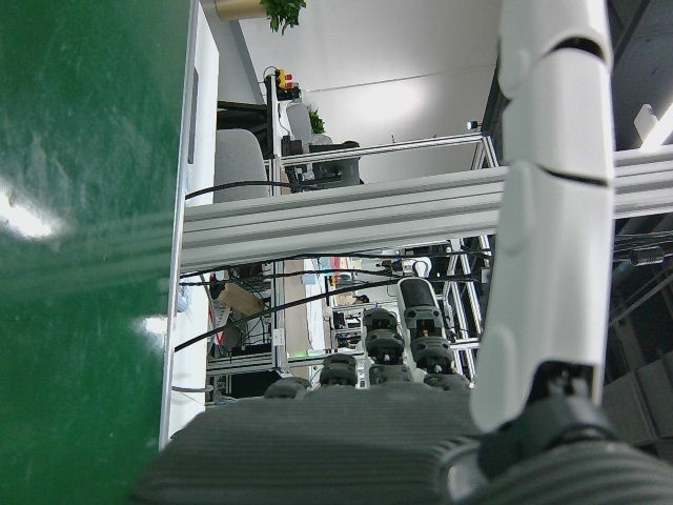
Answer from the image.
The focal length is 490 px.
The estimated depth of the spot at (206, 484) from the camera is 3 inches.
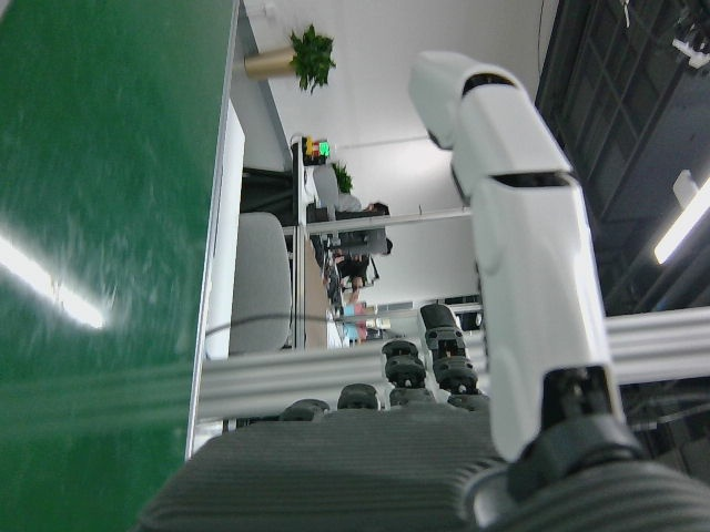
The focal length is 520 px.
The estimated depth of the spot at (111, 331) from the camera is 12 inches.
